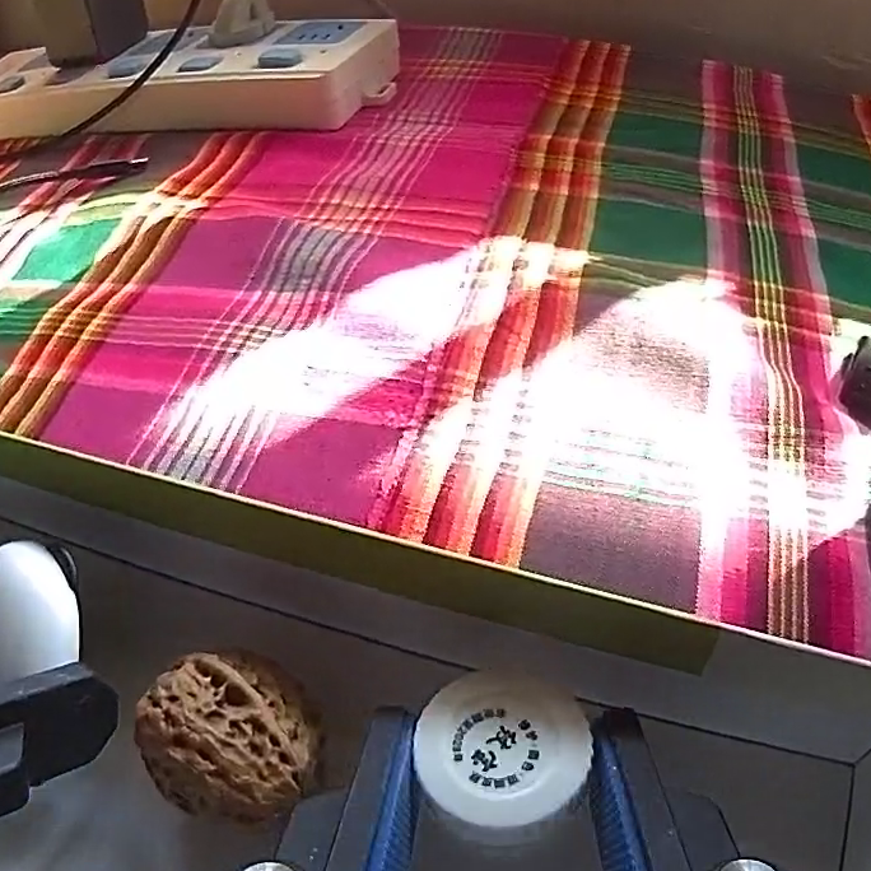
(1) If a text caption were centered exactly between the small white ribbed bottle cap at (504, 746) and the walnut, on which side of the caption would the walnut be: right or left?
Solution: left
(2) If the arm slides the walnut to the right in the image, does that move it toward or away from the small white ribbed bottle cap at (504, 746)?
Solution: toward
